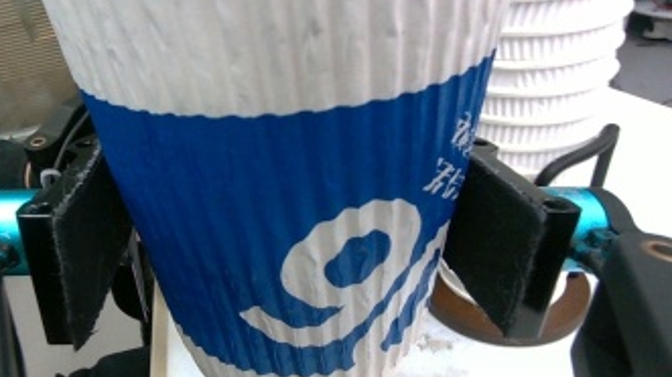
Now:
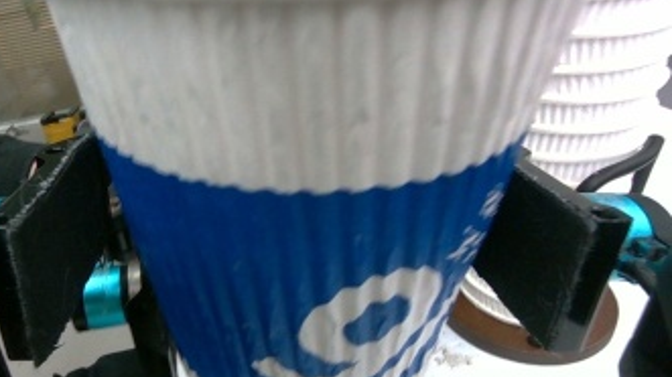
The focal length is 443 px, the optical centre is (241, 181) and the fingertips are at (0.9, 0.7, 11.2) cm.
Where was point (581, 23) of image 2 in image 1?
[531, 21]
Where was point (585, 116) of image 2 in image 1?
[542, 108]
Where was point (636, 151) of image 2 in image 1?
[593, 138]
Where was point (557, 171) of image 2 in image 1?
[520, 160]
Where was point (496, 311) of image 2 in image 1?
[470, 297]
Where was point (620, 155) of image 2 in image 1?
[577, 143]
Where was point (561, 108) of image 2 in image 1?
[519, 101]
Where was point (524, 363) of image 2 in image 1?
[502, 346]
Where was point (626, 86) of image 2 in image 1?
[577, 78]
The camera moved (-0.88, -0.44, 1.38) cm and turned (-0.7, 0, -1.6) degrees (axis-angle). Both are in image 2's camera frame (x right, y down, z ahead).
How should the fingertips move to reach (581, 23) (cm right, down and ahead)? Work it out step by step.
Same point in image 1: (531, 21)
Lens distortion: small
Without the rotation = (531, 21) rotated by (0.7, 0, 1.6) degrees = (537, 23)
Disparity in x = 537 − 581 = -44 px
Pixels from centre = 537 − 241 = 296 px
Depth = (focal length × move right − pixels from centre × move ahead) / disparity = (443 × (-0.88) − 296 × 1.38) / (-44) = (-389.84 − 408.48) / (-44) = -798.32 / (-44) = 18.1 cm
Right of the camera ≈ 14.0 cm
Down from the camera ≈ -6.6 cm
Offset = (right, down, depth) − fingertips = (14.0, -6.6, 18.1) − (0.9, 0.7, 11.2) = (13.1, -7.3, 6.9) cm
Would the fingertips close on that exact spot? no
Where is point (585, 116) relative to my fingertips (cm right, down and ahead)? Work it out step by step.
Same point in image 1: (542, 108)
Lens distortion: small
Without the rotation = (542, 108) rotated by (0.7, 0, 1.6) degrees = (545, 111)
Disparity in x = 545 − 585 = -40 px
Pixels from centre = 545 − 241 = 304 px
Depth = (focal length × move right − pixels from centre × move ahead) / disparity = (443 × (-0.88) − 304 × 1.38) / (-40) = (-389.84 − 419.52) / (-40) = -809.36 / (-40) = 20.2 cm
Right of the camera ≈ 15.9 cm
Down from the camera ≈ -3.0 cm
Offset = (right, down, depth) − fingertips = (15.9, -3.0, 20.2) − (0.9, 0.7, 11.2) = (15.0, -3.7, 9.0) cm
Would the fingertips close on that exact spot? no
